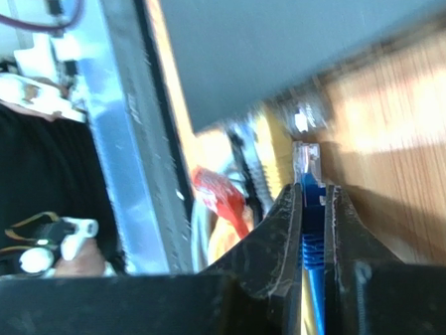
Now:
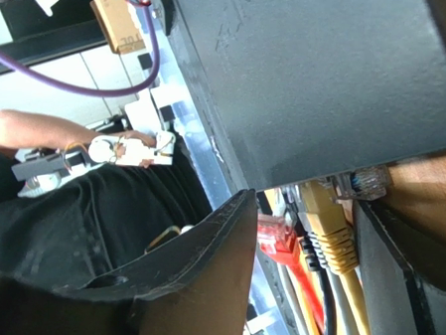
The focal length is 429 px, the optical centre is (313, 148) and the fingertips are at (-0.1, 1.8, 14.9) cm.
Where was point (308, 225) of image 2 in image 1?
[256, 158]
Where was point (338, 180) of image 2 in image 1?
[287, 116]
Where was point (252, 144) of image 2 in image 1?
[210, 73]
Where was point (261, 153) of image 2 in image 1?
[220, 82]
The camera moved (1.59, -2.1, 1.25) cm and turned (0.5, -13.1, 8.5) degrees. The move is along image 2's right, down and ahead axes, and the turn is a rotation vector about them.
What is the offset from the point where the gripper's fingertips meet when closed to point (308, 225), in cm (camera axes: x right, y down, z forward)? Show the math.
In image 1: (256, 158)
Lens distortion: small
With the camera's turn undone = (256, 158) rotated by (-0.5, 13.1, -8.5) degrees = (357, 163)
Disparity in y = 163 − 225 = -62 px
Pixels from centre = 163 − 148 = 15 px
Depth = (focal length × move down − pixels from centre × move ahead) ÷ disparity = (429 × (-2.1) − 15 × 1.25) ÷ (-62) = (-900.9 − 18.75) ÷ (-62) = -919.65 ÷ (-62) = 14.8 cm
Right of the camera = (x − centre x) × depth ÷ focal length = (308 − 313) × 14.8 ÷ 429 = -0.2 cm
Down from the camera = (y − centre y) × depth ÷ focal length = (225 − 148) × 14.8 ÷ 429 = 2.7 cm
From the fingertips = (right, down, depth) − fingertips = (-0.2, 2.7, 14.8) − (-0.1, 1.8, 14.9) = (-0.1, 0.9, -0.1) cm
If I closed now, would that point be between the fingertips? yes
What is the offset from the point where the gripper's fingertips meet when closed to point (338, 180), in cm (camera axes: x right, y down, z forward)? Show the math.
In image 1: (287, 116)
Lens distortion: small
With the camera's turn undone = (287, 116) rotated by (-0.5, 13.1, -8.5) degrees = (381, 116)
Disparity in y = 116 − 180 = -64 px
Pixels from centre = 116 − 148 = -32 px
Depth = (focal length × move down − pixels from centre × move ahead) ÷ disparity = (429 × (-2.1) − (-32) × 1.25) ÷ (-64) = (-900.9 − (-40)) ÷ (-64) = -860.9 ÷ (-64) = 13.5 cm
Right of the camera = (x − centre x) × depth ÷ focal length = (338 − 313) × 13.5 ÷ 429 = 0.8 cm
Down from the camera = (y − centre y) × depth ÷ focal length = (180 − 148) × 13.5 ÷ 429 = 1.0 cm
From the fingertips = (right, down, depth) − fingertips = (0.8, 1.0, 13.5) − (-0.1, 1.8, 14.9) = (0.9, -0.8, -1.4) cm
If I closed now, would that point be between the fingertips? maybe
